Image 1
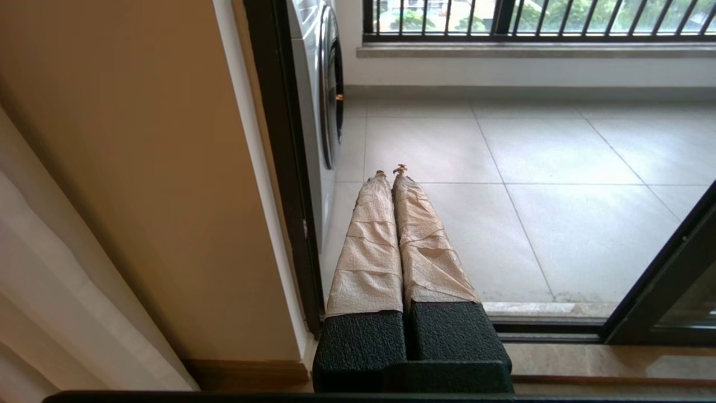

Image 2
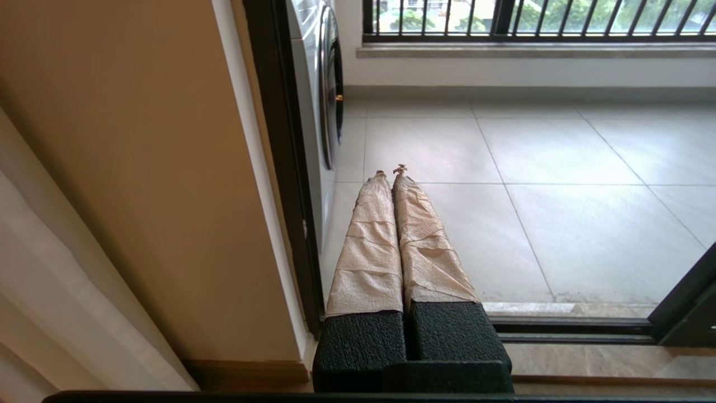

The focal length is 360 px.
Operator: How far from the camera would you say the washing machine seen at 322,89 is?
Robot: 0.971m
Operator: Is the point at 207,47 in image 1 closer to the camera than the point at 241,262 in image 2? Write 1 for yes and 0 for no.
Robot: 1
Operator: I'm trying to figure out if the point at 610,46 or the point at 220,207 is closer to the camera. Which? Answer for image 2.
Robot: the point at 220,207
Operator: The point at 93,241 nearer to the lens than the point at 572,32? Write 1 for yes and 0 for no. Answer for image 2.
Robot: 1
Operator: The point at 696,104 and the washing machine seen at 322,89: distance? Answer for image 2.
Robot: 2.251m
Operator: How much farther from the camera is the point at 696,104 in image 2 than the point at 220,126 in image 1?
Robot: 1.537m
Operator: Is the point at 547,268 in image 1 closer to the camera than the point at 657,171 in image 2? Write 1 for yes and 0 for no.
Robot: 1
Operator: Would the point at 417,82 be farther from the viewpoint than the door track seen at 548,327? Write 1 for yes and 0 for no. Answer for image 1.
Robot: 1
